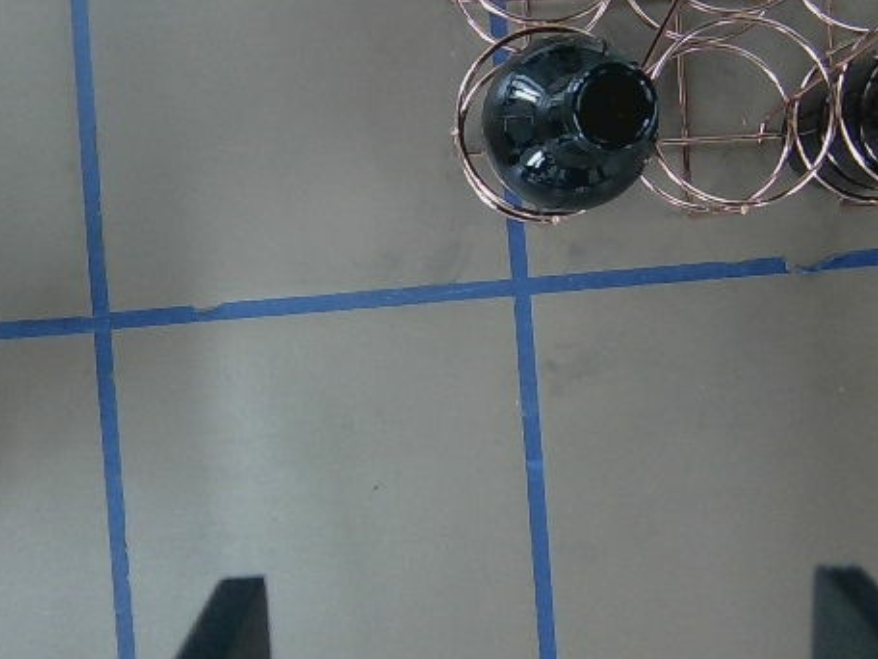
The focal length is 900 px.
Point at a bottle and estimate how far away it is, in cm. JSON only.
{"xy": [568, 112], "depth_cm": 26.7}
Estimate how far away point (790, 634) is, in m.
0.52
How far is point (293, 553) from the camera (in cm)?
52.2
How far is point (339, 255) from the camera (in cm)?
52.1
